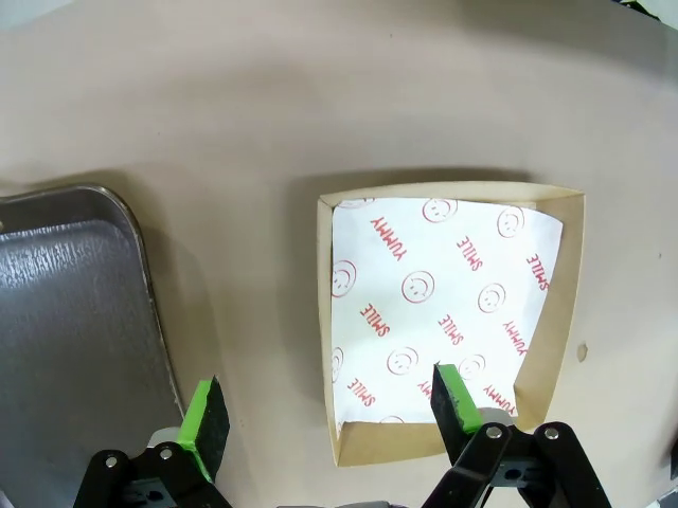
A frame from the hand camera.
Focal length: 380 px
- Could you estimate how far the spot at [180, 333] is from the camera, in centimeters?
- 18.7 centimeters
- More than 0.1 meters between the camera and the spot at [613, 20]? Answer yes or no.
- yes
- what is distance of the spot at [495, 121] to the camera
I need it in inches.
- 6.9 inches
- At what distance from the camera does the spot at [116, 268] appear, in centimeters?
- 17.1 centimeters
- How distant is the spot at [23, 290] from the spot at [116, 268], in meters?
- 0.071 meters
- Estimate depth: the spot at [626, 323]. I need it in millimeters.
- 221 millimeters
